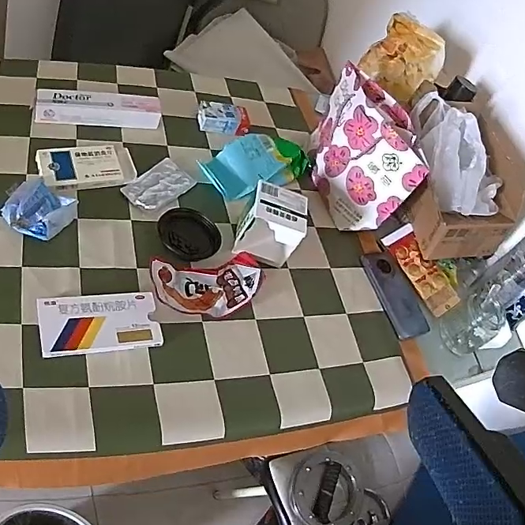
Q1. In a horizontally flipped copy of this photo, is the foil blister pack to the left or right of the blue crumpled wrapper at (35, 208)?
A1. Left

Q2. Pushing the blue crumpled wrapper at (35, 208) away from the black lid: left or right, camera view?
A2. Left

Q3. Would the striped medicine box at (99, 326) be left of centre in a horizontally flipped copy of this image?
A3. No

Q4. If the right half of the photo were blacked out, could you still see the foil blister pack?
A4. Yes

